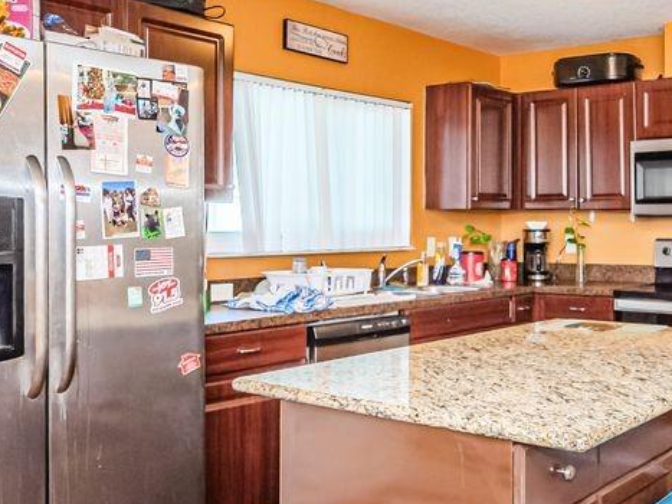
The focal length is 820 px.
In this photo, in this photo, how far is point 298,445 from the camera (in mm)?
1927

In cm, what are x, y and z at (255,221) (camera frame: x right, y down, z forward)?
(-38, -14, 424)

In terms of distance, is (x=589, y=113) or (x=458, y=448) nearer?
(x=458, y=448)

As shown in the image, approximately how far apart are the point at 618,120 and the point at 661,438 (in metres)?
3.30

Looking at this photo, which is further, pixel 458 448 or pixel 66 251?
pixel 66 251

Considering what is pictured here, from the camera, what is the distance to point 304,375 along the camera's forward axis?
2.04m

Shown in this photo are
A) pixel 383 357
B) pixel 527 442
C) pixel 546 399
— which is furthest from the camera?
pixel 383 357

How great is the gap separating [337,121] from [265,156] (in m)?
0.58

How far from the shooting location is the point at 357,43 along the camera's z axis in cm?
479

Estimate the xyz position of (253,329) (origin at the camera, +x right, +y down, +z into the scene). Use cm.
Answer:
(-30, 31, 330)

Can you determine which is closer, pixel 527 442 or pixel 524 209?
pixel 527 442

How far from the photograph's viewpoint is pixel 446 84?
515 cm

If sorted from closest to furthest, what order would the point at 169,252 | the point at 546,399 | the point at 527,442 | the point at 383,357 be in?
the point at 527,442 → the point at 546,399 → the point at 383,357 → the point at 169,252

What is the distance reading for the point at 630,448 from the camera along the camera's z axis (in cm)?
177

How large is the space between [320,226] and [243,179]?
561mm

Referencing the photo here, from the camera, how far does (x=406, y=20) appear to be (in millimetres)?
4910

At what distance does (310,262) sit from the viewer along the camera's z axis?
454 centimetres

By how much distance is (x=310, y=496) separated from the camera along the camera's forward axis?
190 centimetres

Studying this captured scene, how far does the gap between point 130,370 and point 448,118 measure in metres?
3.04

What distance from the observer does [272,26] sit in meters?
4.32

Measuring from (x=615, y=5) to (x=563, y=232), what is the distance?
5.24 ft

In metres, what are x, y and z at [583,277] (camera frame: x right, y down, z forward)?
(1.66, 0.17, 5.26)

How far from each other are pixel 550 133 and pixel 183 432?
3.26m
